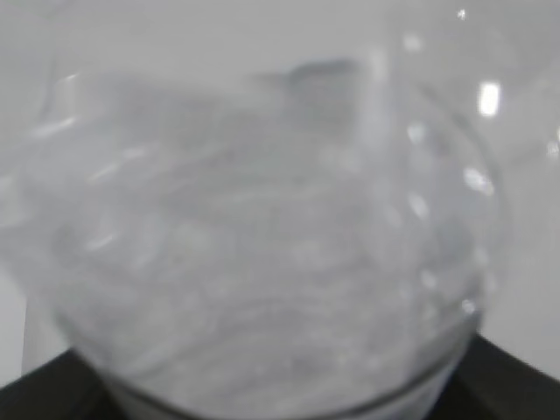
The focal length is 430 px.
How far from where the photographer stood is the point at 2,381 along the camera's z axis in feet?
1.178

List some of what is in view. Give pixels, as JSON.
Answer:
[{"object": "bottle", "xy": [263, 246]}]

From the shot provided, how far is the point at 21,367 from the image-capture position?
1.275 ft

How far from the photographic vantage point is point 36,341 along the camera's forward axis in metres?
0.408

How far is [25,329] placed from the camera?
408 millimetres

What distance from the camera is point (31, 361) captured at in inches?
15.70
